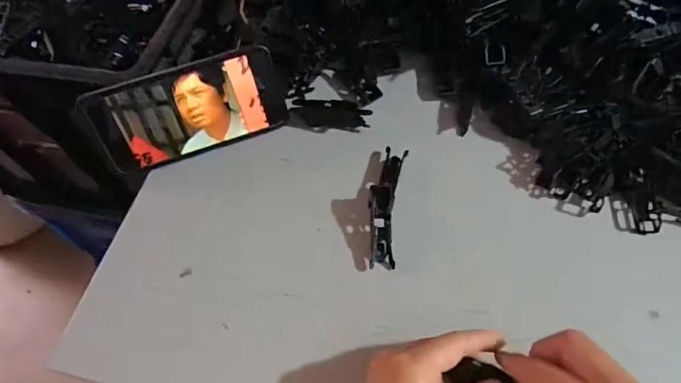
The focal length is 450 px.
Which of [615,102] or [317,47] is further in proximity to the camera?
[317,47]

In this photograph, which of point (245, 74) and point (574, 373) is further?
point (245, 74)

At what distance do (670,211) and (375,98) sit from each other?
0.271 metres

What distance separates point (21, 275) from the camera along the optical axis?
99.3cm

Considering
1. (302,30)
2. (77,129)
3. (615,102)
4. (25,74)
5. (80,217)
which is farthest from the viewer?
(80,217)

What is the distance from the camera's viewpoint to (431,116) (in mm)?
438

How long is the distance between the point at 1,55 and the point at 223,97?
294 millimetres

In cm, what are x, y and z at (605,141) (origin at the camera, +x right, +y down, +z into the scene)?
(22.4, -4.2, 38.2)

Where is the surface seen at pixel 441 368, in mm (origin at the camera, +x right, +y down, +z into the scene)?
(60, 105, 268)

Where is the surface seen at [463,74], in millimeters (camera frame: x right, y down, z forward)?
(123, -117, 453)

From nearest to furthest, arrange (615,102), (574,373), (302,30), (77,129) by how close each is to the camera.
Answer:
(574,373) < (615,102) < (302,30) < (77,129)

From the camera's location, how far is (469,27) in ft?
1.452

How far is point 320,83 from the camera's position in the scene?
470 millimetres

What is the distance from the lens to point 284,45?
1.545ft

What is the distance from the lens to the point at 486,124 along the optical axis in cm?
43.4

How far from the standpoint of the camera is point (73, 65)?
1.749 ft

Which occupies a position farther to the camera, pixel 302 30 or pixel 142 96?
pixel 302 30

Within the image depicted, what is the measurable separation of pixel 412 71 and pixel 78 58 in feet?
1.270

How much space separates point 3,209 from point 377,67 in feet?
2.878

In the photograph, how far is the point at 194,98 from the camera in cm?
40.2

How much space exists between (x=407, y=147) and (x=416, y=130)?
22 mm

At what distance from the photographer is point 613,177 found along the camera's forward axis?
1.239 feet

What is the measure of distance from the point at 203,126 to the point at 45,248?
2.633 ft
